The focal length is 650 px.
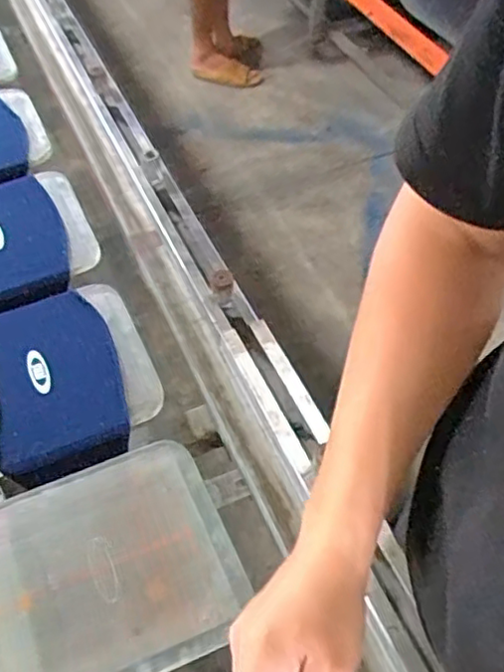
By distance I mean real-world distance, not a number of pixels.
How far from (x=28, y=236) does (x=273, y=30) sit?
87.84 inches

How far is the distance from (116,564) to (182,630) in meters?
0.08

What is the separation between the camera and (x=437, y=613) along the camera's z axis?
0.36 metres

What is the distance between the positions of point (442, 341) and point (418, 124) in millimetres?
136

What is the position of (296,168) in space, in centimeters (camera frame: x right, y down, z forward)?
(14.8, -56.4, 222.4)

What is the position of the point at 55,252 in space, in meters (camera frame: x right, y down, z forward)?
(-0.245, -0.104, 0.794)

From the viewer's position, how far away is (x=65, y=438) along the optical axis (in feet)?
2.09

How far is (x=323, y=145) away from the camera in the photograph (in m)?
2.29

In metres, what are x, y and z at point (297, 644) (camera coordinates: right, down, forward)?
(0.027, 0.182, 0.380)

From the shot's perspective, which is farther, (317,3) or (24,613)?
(317,3)

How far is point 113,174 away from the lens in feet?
2.94

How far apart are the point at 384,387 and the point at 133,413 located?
0.32 metres

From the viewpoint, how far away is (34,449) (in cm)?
63.1

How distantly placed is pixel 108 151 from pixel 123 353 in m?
0.36

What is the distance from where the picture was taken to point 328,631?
384 mm

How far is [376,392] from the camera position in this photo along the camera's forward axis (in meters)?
0.42

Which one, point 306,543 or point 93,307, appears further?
point 93,307

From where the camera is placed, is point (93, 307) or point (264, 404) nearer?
point (264, 404)

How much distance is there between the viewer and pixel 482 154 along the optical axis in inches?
13.31

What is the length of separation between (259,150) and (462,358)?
1.98m

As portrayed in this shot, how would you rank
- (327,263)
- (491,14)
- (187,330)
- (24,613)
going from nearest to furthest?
(491,14) < (24,613) < (187,330) < (327,263)

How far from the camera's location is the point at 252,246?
194.6 centimetres

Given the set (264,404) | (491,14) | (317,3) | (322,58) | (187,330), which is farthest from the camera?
(322,58)
